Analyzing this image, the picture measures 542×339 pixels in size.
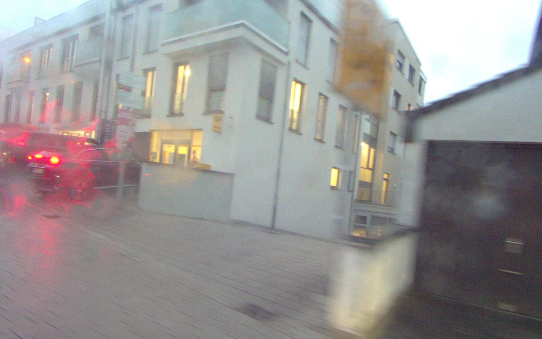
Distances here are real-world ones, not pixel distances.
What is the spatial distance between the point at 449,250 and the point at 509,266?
750mm

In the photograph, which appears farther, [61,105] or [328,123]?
[61,105]

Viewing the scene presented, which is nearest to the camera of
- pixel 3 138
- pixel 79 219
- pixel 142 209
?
pixel 79 219

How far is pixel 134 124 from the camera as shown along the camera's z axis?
1043cm

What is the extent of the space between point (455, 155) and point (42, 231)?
7.50 meters

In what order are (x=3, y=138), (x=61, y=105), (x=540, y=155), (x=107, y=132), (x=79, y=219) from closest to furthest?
(x=540, y=155), (x=79, y=219), (x=107, y=132), (x=61, y=105), (x=3, y=138)

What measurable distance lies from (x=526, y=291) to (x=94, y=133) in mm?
21797

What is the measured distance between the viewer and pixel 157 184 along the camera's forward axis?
1110 centimetres

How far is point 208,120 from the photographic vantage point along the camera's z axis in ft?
49.6

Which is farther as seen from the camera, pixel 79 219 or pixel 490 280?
pixel 79 219

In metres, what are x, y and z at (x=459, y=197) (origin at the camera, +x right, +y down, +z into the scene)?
(2.83, 0.41, 5.29)

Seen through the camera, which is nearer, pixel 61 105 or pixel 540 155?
pixel 540 155

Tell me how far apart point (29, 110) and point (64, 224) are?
24.9 metres

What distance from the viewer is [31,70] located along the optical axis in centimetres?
2734

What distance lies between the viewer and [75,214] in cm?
889

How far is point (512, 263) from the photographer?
4.83 m

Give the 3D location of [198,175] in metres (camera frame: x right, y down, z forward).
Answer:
(-2.56, 0.21, 12.44)

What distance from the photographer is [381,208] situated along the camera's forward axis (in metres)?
22.6

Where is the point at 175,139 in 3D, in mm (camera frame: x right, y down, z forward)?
(-4497, -1352, 16583)

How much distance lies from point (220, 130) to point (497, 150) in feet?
36.0

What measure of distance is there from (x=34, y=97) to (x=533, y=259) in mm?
31315

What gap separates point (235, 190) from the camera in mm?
14003

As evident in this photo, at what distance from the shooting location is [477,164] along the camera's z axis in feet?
16.8
